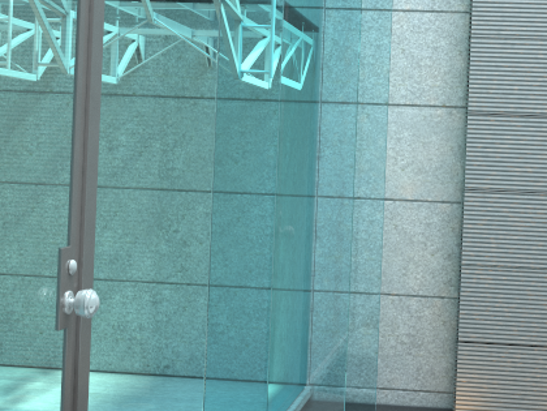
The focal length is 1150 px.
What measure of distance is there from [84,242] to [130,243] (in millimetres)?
303

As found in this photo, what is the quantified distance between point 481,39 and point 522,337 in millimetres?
1217

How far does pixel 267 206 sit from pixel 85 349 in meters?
1.01

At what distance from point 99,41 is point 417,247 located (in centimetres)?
294

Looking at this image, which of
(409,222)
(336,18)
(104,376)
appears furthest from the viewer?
(409,222)

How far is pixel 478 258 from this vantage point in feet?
15.3

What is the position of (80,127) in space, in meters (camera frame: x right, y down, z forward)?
(-0.34, -0.14, 2.09)

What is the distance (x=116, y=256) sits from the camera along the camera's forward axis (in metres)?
2.33

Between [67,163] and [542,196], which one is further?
[542,196]

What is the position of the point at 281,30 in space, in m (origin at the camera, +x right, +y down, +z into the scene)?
(0.02, -0.46, 3.05)

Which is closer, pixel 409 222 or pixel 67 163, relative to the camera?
pixel 67 163

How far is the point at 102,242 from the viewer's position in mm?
2237

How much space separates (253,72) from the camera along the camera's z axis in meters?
3.07

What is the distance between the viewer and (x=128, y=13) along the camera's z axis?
91.3 inches

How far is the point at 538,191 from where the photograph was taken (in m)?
4.61

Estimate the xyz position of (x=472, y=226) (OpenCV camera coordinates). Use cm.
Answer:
(81, 9, 466)

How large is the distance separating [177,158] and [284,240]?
461 millimetres

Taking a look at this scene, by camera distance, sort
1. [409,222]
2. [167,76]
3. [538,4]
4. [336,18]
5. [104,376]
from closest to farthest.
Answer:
[104,376] → [167,76] → [336,18] → [538,4] → [409,222]

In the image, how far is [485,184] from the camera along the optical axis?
4654mm

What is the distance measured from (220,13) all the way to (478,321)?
2110 mm

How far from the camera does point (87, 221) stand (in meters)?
2.13

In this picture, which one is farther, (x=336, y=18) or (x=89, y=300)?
(x=336, y=18)

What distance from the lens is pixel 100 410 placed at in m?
2.28
